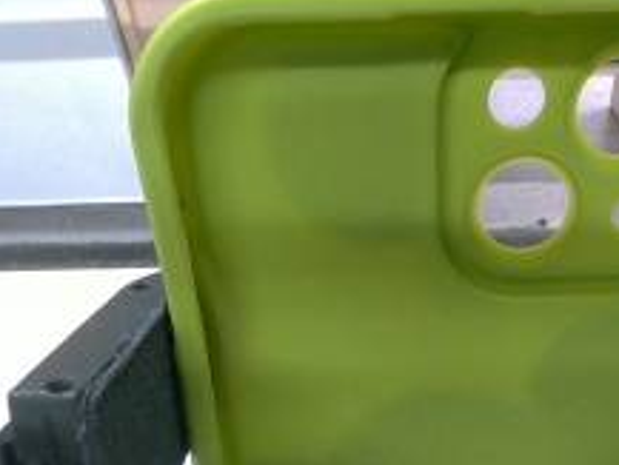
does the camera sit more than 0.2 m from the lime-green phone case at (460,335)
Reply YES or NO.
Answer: NO
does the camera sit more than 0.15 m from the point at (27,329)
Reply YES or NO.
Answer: YES
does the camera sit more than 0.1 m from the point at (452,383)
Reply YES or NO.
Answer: NO
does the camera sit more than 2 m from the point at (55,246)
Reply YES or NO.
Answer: NO
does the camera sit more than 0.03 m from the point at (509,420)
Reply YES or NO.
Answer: YES
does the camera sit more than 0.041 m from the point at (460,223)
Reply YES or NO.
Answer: YES
